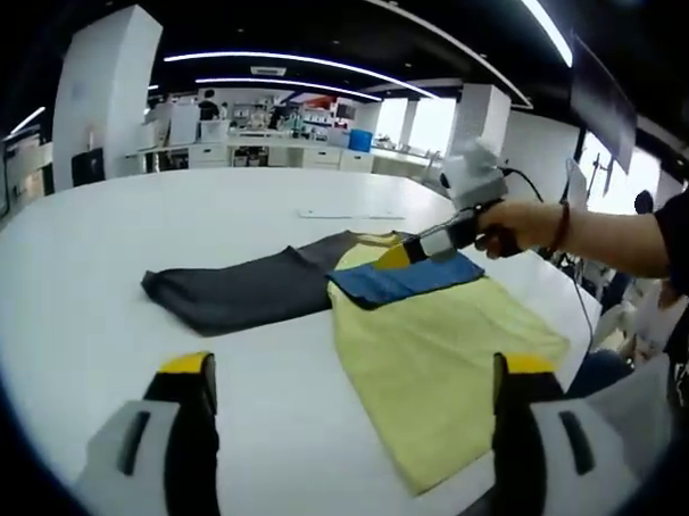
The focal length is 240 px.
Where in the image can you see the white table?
(115, 239)

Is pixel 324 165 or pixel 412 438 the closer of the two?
pixel 412 438

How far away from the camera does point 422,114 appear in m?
5.504

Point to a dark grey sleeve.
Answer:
[241, 292]

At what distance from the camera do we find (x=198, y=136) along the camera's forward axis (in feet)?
5.918

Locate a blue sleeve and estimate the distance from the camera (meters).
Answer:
(406,281), 0.373 meters

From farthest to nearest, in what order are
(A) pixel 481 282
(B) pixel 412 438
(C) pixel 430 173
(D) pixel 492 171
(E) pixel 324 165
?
(C) pixel 430 173, (E) pixel 324 165, (A) pixel 481 282, (D) pixel 492 171, (B) pixel 412 438

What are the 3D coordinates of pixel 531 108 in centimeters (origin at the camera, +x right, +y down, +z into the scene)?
(390.0, -315.1, 312.7)

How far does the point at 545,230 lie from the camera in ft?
0.654

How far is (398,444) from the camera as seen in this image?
6.13 inches

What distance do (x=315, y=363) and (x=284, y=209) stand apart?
1.435 feet

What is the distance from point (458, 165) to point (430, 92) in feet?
21.541

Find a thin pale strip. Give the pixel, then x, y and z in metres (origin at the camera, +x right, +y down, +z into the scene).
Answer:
(348, 215), at (0.010, -0.109, 0.609)

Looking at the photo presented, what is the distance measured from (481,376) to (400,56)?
5210 mm

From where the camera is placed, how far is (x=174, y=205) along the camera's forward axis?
516 mm

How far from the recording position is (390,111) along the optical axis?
6.268m

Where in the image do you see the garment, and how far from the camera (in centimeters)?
[433,354], 25.3 centimeters

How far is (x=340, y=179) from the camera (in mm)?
974

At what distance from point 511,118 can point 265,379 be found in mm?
6112

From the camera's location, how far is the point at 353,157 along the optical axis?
2.472 metres

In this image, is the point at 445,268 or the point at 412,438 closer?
the point at 412,438

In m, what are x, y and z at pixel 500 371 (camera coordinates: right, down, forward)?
(0.070, 0.052, 0.083)
